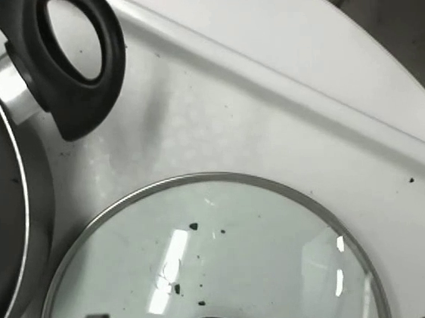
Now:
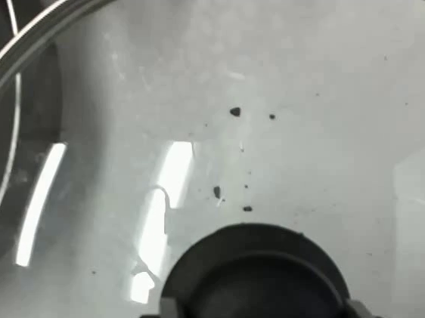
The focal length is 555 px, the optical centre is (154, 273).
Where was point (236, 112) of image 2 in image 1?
[194, 226]
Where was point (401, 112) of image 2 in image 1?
[322, 233]
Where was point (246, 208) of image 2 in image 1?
[201, 303]
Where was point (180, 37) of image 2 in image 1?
[151, 166]
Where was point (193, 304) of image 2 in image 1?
moved
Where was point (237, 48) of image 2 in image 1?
[195, 178]
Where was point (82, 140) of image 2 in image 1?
[71, 240]
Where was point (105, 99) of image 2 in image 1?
[89, 211]
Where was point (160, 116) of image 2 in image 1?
[133, 227]
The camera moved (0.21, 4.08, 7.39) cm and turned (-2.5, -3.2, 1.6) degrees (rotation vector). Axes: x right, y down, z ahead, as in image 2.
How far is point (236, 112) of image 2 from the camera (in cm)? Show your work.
Same point in image 1: (194, 226)
Lens distortion: small
Without the rotation = (194, 226) rotated by (2.5, 3.2, -1.6) degrees = (224, 200)
Shift in y = 200 - 112 = 88 px
Pixels from centre = 200 - 273 = -73 px
Depth = (focal length * move down - pixels from centre * move ahead) / shift = (555 * 4.08 - (-73) * 7.39) / 88 = (2264.4 - (-539.47)) / 88 = 2803.87 / 88 = 31.9 cm
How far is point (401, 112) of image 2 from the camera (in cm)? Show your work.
Same point in image 1: (322, 233)
Lens distortion: small
Without the rotation = (322, 233) rotated by (2.5, 3.2, -1.6) degrees = (356, 202)
Shift in y = 202 - 112 = 90 px
Pixels from centre = 202 - 273 = -71 px
Depth = (focal length * move down - pixels from centre * move ahead) / shift = (555 * 4.08 - (-71) * 7.39) / 90 = (2264.4 - (-524.69)) / 90 = 2789.09 / 90 = 31.0 cm
